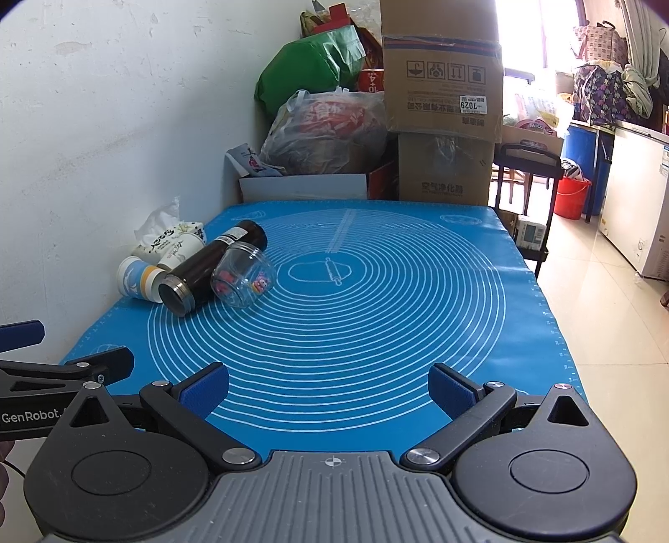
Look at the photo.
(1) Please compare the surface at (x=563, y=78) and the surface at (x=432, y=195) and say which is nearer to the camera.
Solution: The surface at (x=432, y=195)
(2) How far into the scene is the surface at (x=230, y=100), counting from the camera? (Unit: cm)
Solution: 72.4 centimetres
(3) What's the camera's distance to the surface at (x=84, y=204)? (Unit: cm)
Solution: 38.0 centimetres
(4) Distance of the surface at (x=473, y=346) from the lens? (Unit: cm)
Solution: 31.9 centimetres
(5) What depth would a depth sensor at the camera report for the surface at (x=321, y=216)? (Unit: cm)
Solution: 66.9 centimetres
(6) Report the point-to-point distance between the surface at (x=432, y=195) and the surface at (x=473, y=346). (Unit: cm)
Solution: 53.2 centimetres
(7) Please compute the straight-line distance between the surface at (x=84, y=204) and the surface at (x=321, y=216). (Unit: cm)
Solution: 48.2 centimetres
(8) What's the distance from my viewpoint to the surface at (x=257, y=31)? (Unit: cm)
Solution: 75.1 centimetres
